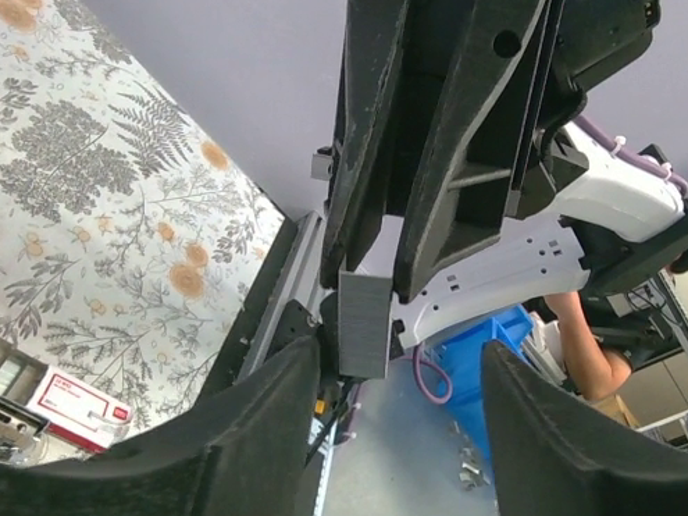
What's the end-to-end length of the red-and-white box at column 86, row 416? Use cm. Leave out the unit.
6.1
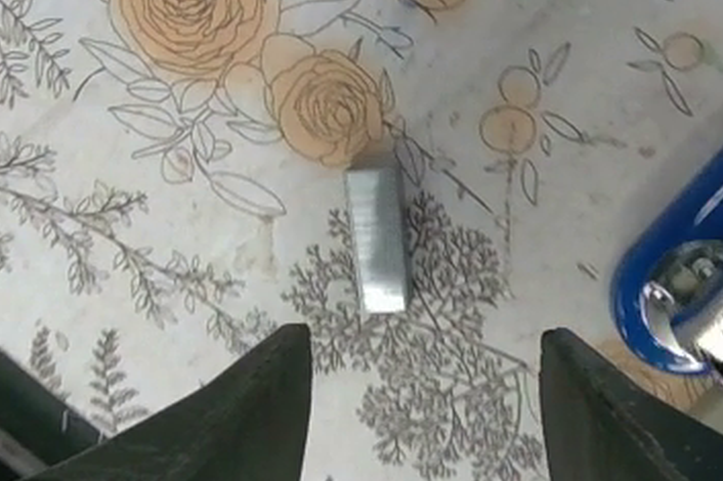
What's the end-to-end length of the silvery staple strip at column 375, row 179? Use cm. Leave out the unit.
3.8
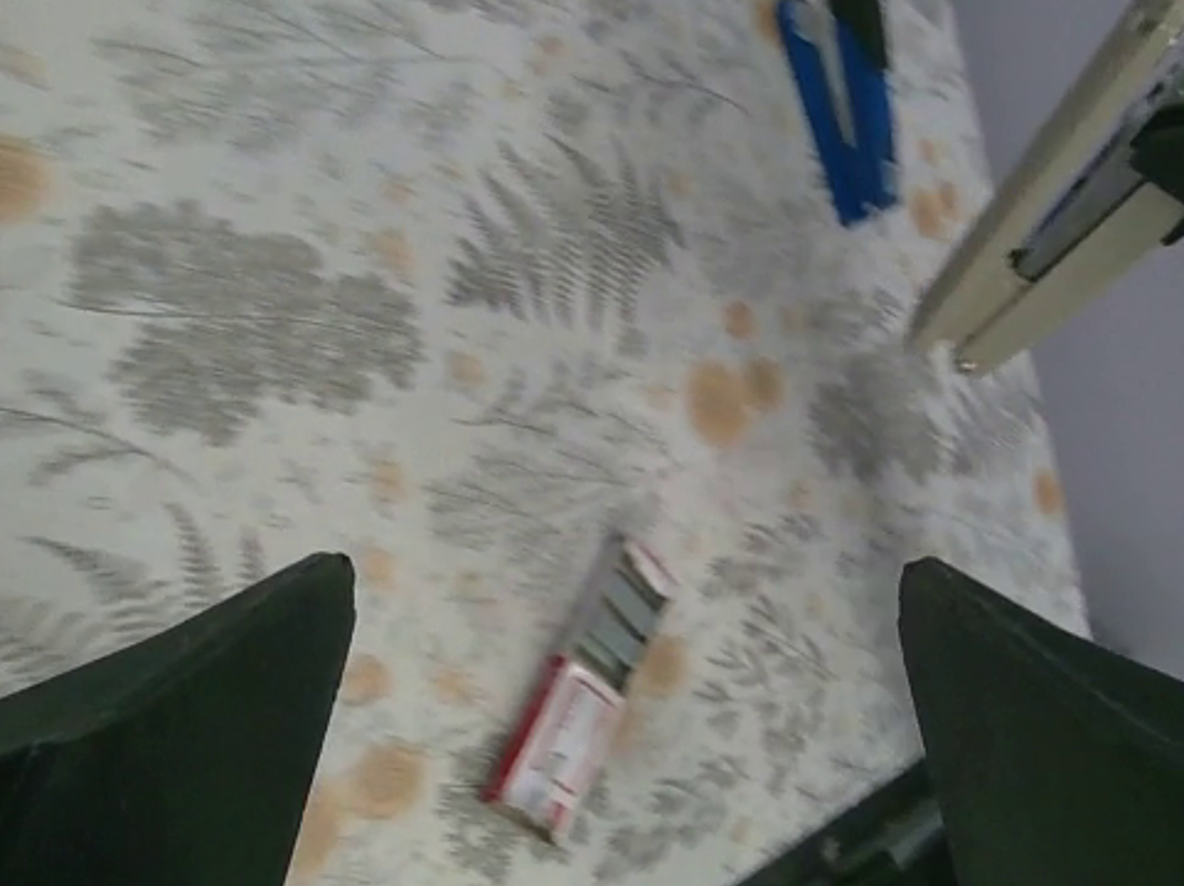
What's the end-to-end length of the blue stapler at column 838, row 47? Use cm. Leave out the unit.
13.0
